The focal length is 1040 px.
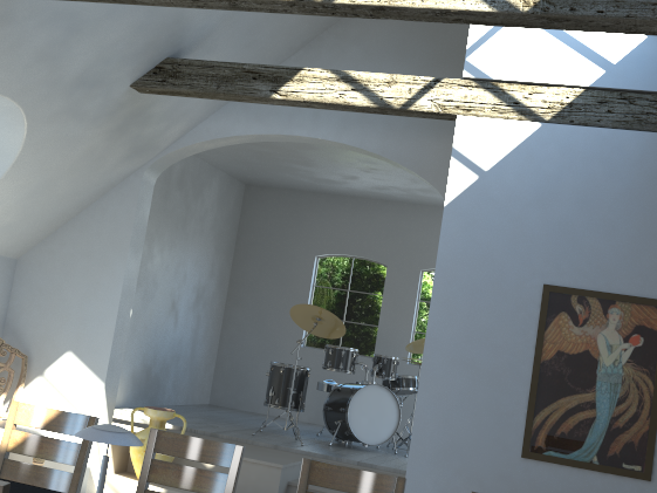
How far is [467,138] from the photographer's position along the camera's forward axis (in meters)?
6.63

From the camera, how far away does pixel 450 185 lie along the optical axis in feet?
21.7

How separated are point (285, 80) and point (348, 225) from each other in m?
6.50

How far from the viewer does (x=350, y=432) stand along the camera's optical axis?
10.6 metres

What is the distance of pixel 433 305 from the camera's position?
6551 mm

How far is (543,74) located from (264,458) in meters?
4.21

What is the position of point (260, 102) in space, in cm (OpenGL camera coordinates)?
(-47, 100, -719)

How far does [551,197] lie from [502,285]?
617mm

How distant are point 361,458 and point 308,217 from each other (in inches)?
174

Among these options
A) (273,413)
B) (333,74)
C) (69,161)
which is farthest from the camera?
(273,413)

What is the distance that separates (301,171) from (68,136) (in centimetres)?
490

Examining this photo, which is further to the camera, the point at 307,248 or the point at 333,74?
the point at 307,248

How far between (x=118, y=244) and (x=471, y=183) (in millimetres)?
3310

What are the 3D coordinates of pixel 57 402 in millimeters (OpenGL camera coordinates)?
(-2223, -1279, -8496)

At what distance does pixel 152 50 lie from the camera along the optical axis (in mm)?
7081

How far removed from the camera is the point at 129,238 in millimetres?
8530

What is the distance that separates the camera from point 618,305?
6.27 meters

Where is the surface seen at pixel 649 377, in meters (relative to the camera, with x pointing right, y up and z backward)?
(1.87, -0.76, -6.18)

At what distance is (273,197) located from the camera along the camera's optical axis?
541 inches

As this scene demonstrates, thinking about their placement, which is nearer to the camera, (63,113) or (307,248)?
(63,113)

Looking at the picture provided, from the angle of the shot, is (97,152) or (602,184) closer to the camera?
(602,184)

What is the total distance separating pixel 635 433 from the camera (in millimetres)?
6156

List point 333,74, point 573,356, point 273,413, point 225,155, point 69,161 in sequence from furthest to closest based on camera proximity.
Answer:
point 273,413 > point 225,155 > point 69,161 > point 333,74 > point 573,356
